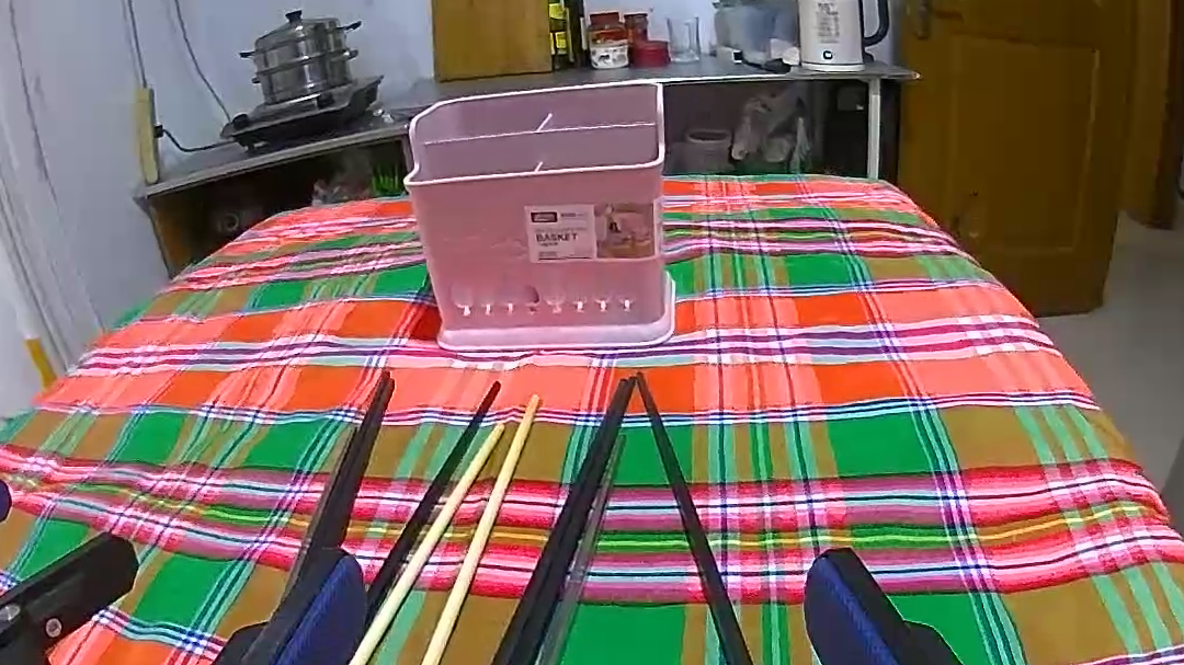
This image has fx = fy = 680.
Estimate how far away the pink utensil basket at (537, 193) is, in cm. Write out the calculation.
True size ≈ 14.0 cm
Opposite edges: (418, 228), (661, 212)
Apparent size = √((661 - 418)² + (228 - 212)²) = 244 px
Depth = focal length × true size / apparent size = 680 × 14.0 / 244 = 39.0 cm
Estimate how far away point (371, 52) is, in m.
1.68
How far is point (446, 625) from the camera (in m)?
0.24
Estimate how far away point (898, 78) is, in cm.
126.3
